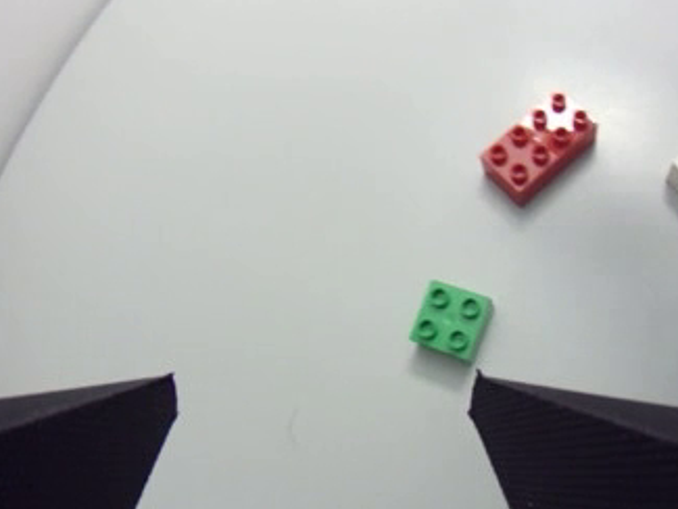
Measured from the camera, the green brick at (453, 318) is 217 mm away.
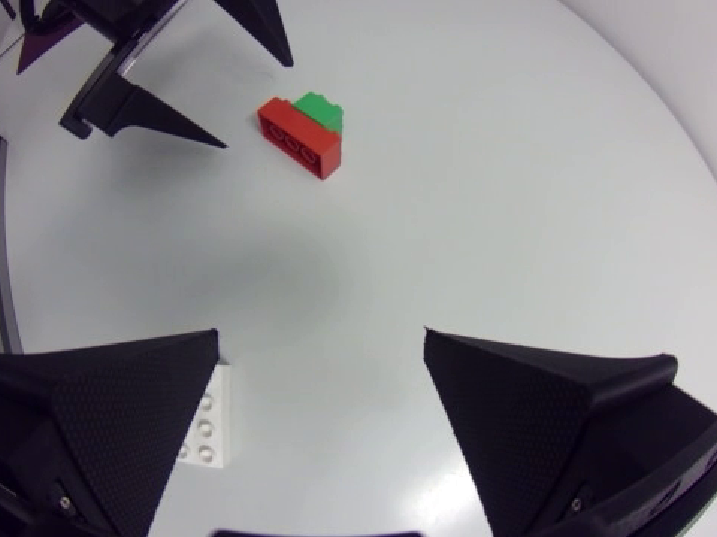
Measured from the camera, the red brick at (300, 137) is 209 mm away.
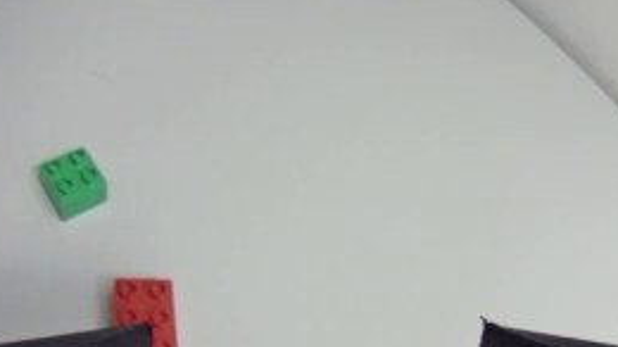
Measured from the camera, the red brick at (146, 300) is 259 mm away.
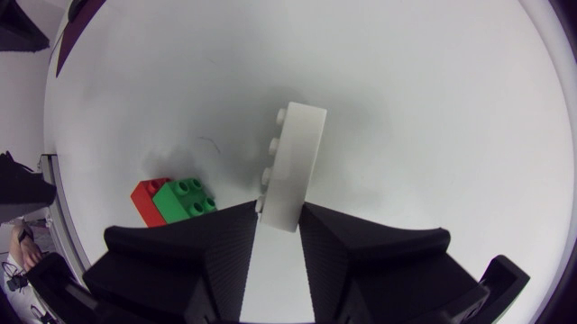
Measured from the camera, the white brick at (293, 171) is 108 mm away.
